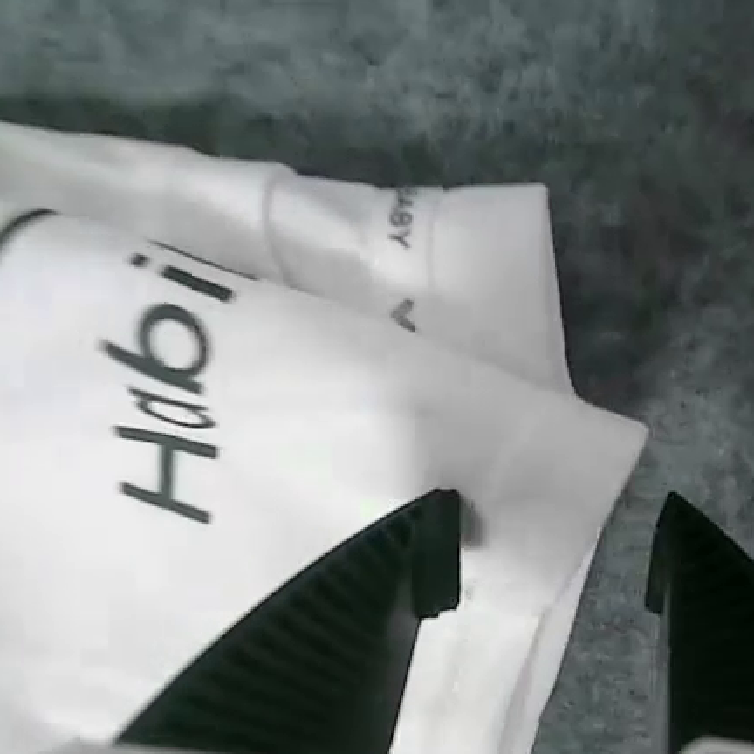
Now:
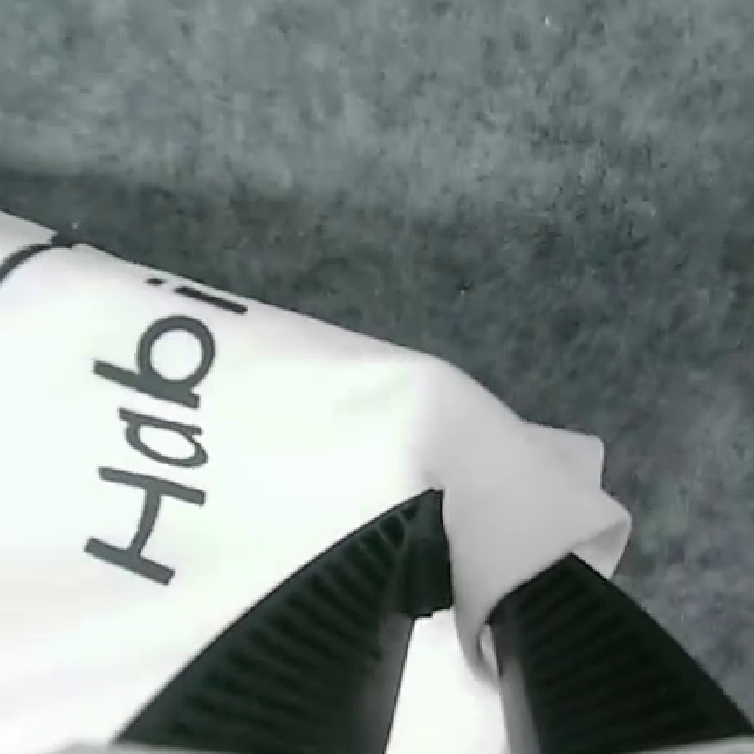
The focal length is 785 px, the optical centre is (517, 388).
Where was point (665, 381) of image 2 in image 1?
[609, 105]
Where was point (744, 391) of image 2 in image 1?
[699, 94]
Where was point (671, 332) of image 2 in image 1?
[601, 46]
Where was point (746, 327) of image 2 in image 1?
[683, 16]
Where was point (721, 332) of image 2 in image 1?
[657, 30]
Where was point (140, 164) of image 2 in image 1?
[12, 15]
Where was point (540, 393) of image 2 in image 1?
[478, 155]
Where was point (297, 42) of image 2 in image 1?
out of view
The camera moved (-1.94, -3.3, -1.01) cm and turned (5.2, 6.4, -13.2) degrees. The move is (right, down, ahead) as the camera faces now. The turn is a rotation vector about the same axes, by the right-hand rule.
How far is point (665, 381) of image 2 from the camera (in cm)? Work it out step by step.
In image 1: (609, 105)
Lens distortion: small
With the camera's turn undone = (609, 105) rotated by (-5.2, -6.4, 13.2) degrees = (572, 202)
Parallax in y = 202 - 381 = -179 px
Pixels from centre = 202 - 388 = -186 px
Depth = (focal length * move down - pixels from centre * move ahead) / parallax = (785 * (-3.3) - (-186) * (-1.01)) / (-179) = (-2590.5 - 187.86) / (-179) = -2778.36 / (-179) = 15.5 cm
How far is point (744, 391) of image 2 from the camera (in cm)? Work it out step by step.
In image 1: (699, 94)
Lens distortion: small
With the camera's turn undone = (699, 94) rotated by (-5.2, -6.4, 13.2) degrees = (657, 215)
Parallax in y = 215 - 391 = -176 px
Pixels from centre = 215 - 388 = -173 px
Depth = (focal length * move down - pixels from centre * move ahead) / parallax = (785 * (-3.3) - (-173) * (-1.01)) / (-176) = (-2590.5 - 174.73) / (-176) = -2765.23 / (-176) = 15.7 cm
